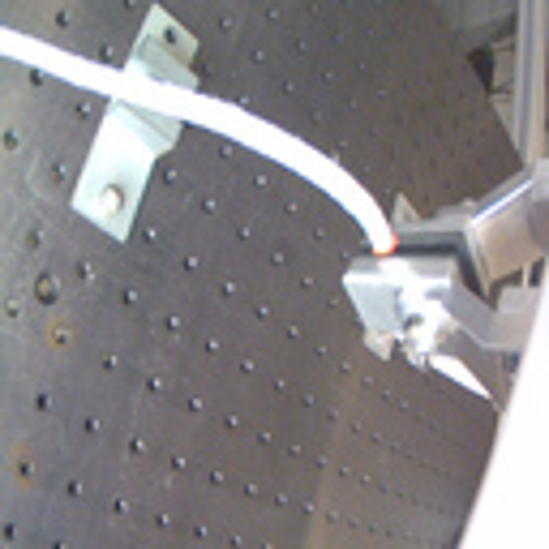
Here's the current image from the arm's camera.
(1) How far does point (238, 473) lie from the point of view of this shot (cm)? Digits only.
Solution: 24.9
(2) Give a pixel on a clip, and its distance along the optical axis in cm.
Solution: (135, 135), 20.2 cm
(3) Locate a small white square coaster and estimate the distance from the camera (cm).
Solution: not visible
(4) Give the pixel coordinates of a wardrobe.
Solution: not found
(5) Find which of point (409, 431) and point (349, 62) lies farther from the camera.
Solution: point (409, 431)
